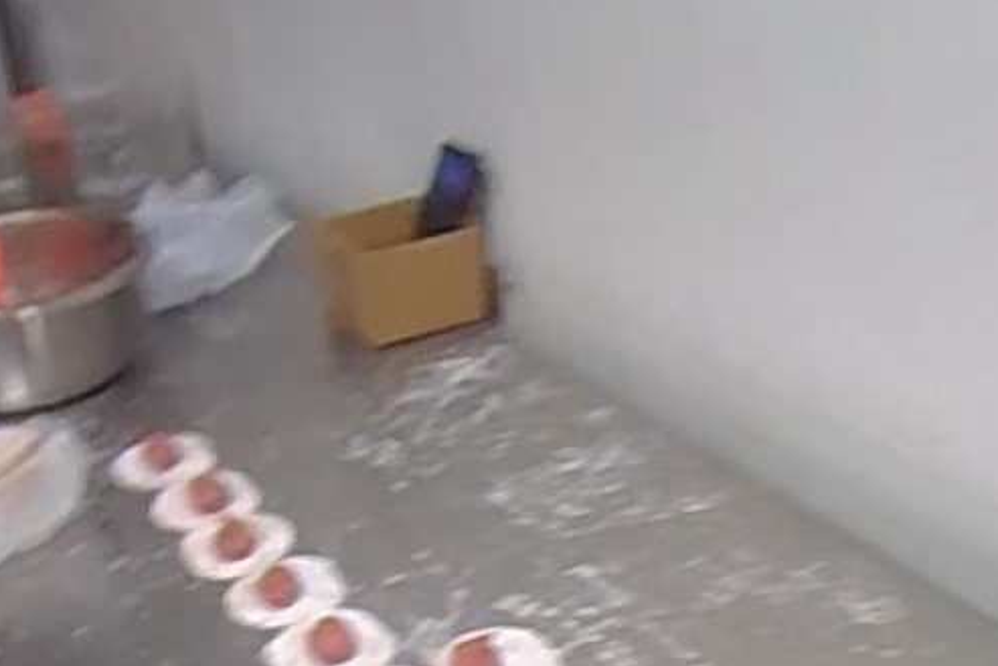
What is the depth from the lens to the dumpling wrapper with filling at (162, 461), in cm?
108.2
